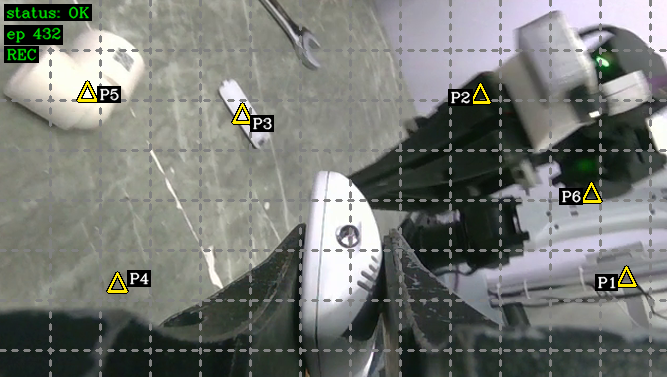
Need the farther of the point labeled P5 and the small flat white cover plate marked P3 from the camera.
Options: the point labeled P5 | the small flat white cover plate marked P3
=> the small flat white cover plate marked P3
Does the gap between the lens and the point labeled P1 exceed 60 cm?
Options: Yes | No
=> Yes
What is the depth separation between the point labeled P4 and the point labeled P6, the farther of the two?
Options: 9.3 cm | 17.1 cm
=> 9.3 cm
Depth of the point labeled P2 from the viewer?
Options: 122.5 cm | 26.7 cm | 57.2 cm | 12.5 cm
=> 26.7 cm
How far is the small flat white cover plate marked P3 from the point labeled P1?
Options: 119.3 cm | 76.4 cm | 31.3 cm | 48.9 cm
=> 76.4 cm
